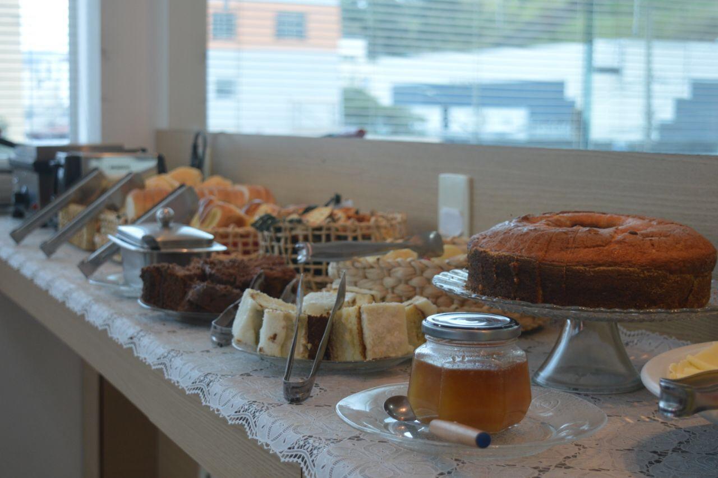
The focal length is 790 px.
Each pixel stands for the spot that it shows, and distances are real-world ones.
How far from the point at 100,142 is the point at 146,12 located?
1.53ft

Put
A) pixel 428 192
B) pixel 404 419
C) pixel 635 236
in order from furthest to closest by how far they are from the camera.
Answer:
pixel 428 192, pixel 635 236, pixel 404 419

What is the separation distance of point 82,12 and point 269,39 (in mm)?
1661

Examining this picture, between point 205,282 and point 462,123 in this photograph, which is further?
point 462,123

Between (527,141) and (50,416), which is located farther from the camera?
(527,141)

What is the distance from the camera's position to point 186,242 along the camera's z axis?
1.20 meters

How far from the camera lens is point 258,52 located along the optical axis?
13.8 feet

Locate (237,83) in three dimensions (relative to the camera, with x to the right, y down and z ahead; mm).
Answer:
(-609, -776, 3977)

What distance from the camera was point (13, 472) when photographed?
2.30 meters

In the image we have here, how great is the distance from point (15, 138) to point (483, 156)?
7.61 ft

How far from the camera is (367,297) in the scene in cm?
92

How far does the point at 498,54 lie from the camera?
4711 millimetres

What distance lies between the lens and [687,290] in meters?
0.78

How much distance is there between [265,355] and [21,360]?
5.55ft

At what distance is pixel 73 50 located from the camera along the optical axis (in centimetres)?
280

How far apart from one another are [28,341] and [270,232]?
1.29 m

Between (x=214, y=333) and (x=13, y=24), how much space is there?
2.51 meters

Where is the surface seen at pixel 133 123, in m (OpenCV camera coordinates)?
(-0.77, -0.39, 2.69)

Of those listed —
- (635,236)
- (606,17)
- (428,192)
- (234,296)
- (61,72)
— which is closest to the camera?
(635,236)

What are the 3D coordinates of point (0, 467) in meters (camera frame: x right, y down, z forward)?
(-1.04, 0.66, 2.29)

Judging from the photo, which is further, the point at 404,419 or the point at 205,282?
the point at 205,282

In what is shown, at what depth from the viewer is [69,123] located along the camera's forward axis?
286cm

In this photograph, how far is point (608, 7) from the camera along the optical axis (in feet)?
14.3
